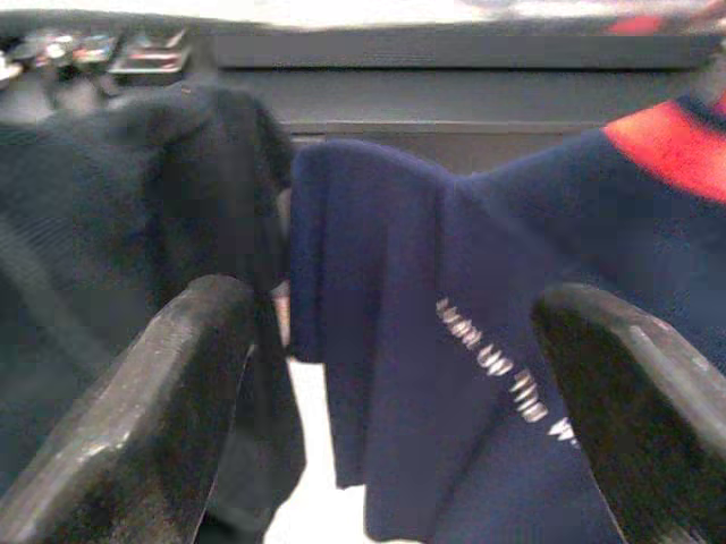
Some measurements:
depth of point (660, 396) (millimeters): 63
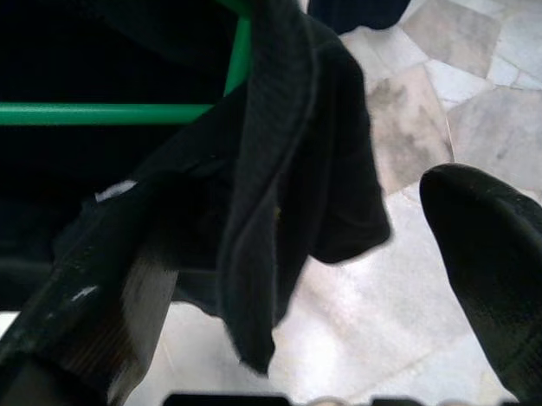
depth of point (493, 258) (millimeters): 71
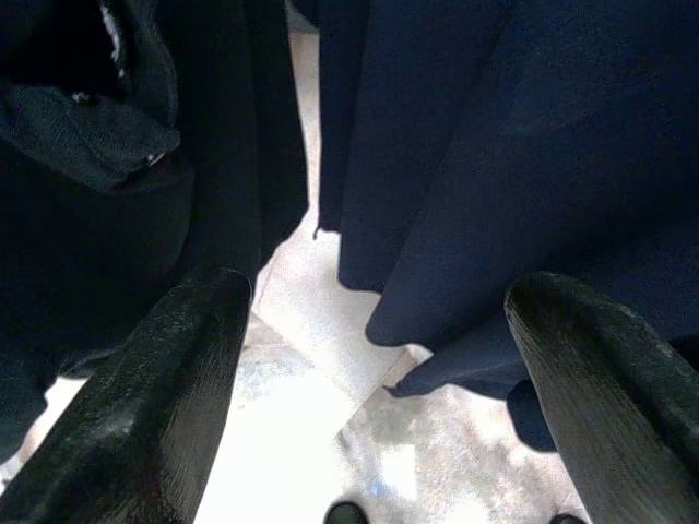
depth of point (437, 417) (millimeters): 640
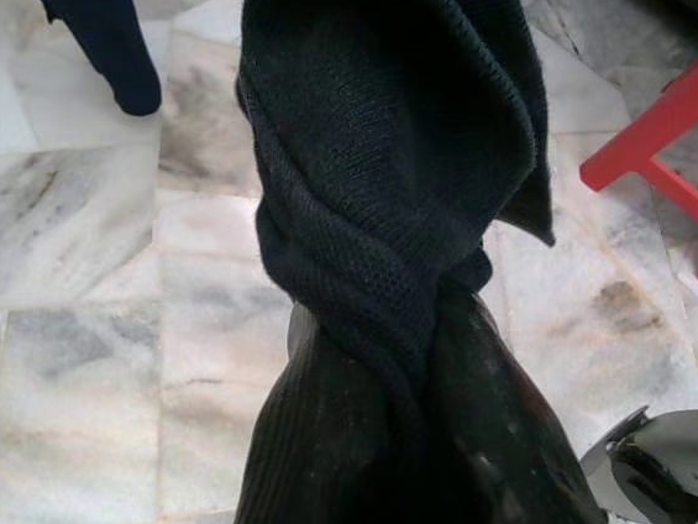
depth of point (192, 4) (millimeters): 1039
